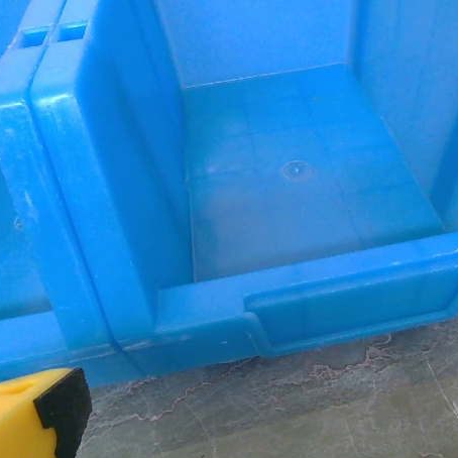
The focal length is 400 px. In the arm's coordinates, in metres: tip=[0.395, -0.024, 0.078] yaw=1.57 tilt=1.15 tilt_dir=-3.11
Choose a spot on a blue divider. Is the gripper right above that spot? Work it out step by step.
Blue divider: pixel (54, 212)
Going straight down, the gripper lands at: (297, 448)
Error right in the image ≈ -0.055 m
Error up in the image ≈ 0.037 m
Image right, in the arm's axes = (cos(yaw), sin(yaw)) = (cos(1.57), sin(1.57)) = (0.001, 1.000)
Image up, in the arm's axes = (-sin(yaw), cos(yaw)) = (-1.000, 0.001)
Move = error right × image right + error up × image up = -0.055 × (0.001, 1.000) + 0.037 × (-1.000, 0.001) = (-0.037, -0.055) m
New position = tip + move = (0.395, -0.024) + (-0.037, -0.055) = (0.358, -0.079) m
Distance to move = √((-0.037)² + (-0.055)²) = 0.066 m
Lined up (within 0.02 m)? 0.066 ≥ 0.02, so no
